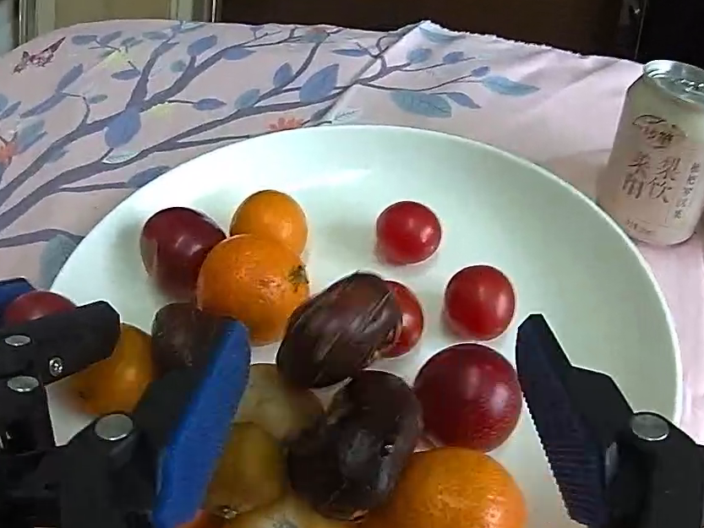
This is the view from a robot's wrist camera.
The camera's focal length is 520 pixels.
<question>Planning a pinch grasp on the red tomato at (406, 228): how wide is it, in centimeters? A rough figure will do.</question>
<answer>~3 cm</answer>
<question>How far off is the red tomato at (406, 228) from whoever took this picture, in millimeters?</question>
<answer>~235 mm</answer>
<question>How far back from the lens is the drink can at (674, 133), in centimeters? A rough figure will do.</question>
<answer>~22 cm</answer>
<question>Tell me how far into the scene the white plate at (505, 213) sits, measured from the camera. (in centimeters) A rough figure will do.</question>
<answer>~26 cm</answer>
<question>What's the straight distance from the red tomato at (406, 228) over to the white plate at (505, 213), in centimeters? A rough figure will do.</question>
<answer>~6 cm</answer>
